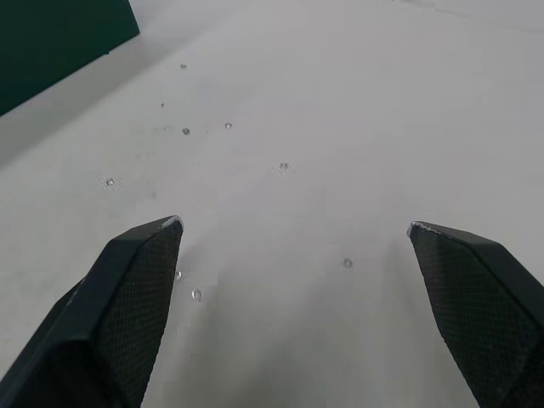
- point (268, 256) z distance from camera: 12.4 cm
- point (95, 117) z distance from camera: 18.1 cm
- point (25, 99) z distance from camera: 19.1 cm
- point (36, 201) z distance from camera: 14.7 cm
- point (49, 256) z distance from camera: 12.9 cm
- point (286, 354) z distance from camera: 10.3 cm
